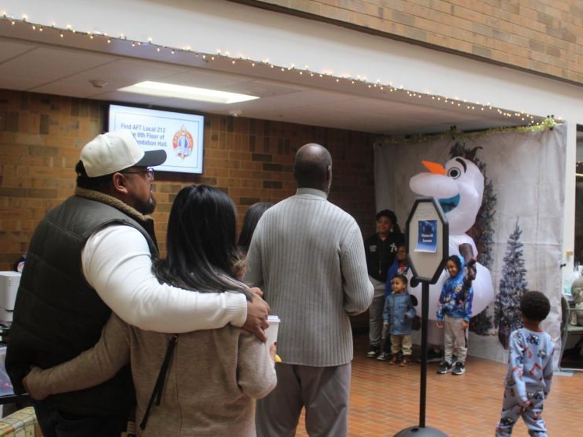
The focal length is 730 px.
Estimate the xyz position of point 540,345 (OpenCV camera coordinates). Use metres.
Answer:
(1.56, 0.80, 4.53)

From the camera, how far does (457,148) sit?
8.67 metres

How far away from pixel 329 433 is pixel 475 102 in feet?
15.3

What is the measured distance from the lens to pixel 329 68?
19.1 ft

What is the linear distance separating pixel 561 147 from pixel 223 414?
22.0ft

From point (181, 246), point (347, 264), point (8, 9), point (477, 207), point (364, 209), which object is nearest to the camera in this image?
point (181, 246)

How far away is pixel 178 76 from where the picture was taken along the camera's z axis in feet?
19.9

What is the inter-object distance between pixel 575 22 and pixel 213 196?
7161 millimetres

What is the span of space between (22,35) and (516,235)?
561cm

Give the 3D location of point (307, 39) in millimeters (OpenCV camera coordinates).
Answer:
(126, -1387, 5688)

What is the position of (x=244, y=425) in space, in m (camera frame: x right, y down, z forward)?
(-0.13, 0.59, 2.10)

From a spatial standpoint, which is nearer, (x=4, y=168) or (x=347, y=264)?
(x=347, y=264)

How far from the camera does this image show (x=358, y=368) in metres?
7.75

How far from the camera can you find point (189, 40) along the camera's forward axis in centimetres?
505

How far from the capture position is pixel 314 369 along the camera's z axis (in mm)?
3182

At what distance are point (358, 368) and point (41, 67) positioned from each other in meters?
4.33

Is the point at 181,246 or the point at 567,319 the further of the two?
the point at 567,319

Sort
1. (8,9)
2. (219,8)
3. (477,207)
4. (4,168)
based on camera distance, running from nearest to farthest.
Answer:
1. (8,9)
2. (219,8)
3. (4,168)
4. (477,207)

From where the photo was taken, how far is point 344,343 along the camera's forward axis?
3229mm

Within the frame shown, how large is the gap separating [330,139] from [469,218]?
2228mm

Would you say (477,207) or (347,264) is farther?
(477,207)

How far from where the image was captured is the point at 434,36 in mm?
6517

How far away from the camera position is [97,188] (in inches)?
88.0
